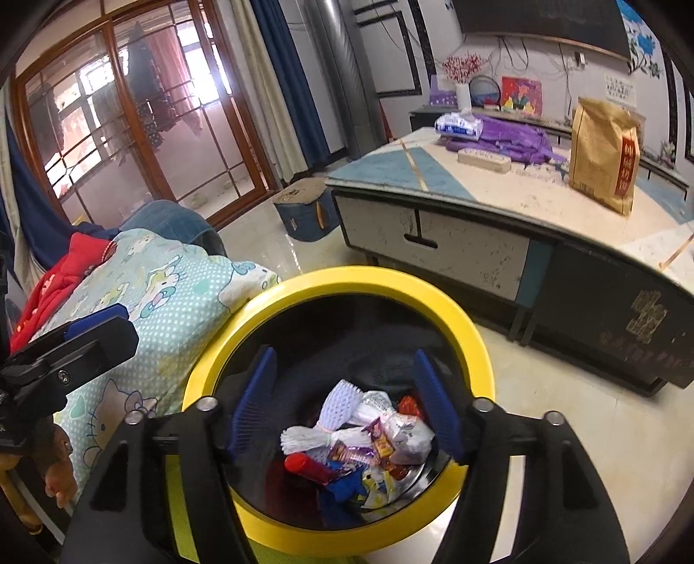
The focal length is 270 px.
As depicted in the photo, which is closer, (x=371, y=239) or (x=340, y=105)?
(x=371, y=239)

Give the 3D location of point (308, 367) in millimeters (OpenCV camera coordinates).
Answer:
(-50, 112, 351)

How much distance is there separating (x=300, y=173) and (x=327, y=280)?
2.065 metres

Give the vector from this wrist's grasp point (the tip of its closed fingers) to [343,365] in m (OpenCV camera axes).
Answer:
(-0.003, 0.077, 0.238)

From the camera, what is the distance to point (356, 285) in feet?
0.912

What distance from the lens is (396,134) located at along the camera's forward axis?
7.070ft

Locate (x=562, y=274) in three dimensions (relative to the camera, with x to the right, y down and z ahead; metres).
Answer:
(0.458, -0.022, 0.421)

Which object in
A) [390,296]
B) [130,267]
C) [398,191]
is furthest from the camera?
[398,191]

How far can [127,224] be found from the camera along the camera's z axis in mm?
1152

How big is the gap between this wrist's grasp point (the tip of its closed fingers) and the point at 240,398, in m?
0.062

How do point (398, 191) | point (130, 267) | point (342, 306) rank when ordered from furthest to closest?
point (398, 191), point (130, 267), point (342, 306)

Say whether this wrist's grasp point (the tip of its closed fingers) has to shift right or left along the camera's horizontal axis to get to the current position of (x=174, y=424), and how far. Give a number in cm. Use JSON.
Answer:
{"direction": "left", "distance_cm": 5.5}

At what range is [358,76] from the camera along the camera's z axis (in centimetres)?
165.9

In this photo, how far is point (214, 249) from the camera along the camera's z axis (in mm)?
1000

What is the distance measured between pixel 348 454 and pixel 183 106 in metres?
2.259

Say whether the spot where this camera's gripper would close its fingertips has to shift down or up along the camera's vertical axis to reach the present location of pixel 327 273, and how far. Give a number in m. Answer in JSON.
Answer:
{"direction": "up", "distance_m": 0.049}

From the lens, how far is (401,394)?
15.18 inches

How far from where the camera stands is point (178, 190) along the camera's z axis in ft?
5.396

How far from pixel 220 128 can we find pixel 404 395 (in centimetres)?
220.7

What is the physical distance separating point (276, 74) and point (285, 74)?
0.071m

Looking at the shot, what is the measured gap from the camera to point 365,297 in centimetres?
28.3

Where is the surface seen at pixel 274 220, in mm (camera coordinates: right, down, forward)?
(-468, -434, 1701)

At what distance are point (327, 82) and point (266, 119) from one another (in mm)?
718

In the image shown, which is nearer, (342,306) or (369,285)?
(369,285)

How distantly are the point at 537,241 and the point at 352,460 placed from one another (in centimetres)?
52.5

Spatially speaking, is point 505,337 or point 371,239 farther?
point 371,239

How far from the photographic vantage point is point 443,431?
7.4cm
